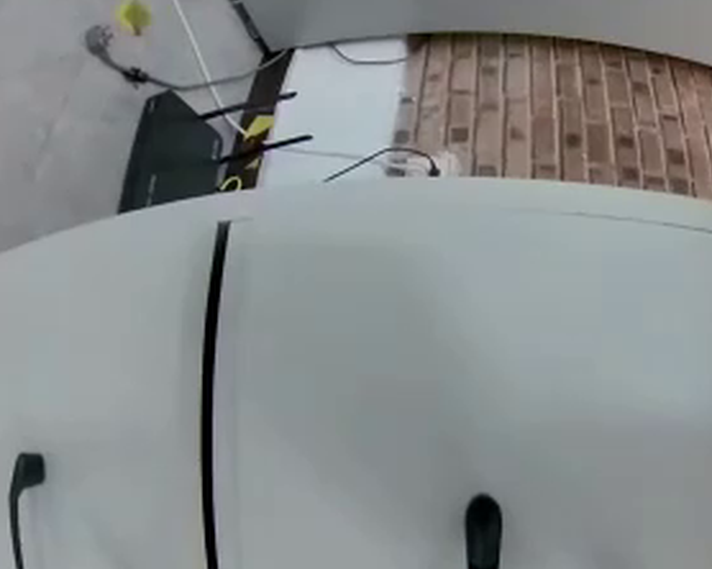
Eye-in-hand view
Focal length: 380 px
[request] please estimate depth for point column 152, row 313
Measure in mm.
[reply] 155
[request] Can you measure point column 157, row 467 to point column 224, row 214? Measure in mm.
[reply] 97
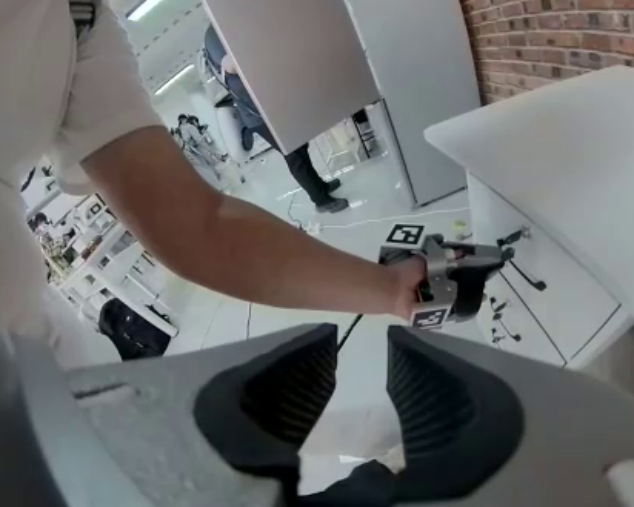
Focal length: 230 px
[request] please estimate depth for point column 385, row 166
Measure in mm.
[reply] 1839
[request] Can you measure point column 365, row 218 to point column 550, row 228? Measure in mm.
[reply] 1379
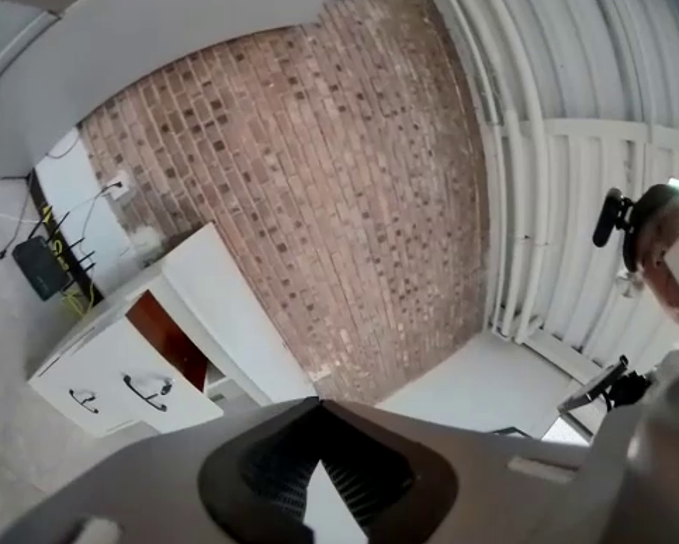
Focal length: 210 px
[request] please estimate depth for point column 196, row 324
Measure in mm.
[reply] 401
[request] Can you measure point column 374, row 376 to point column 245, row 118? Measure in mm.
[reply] 1905
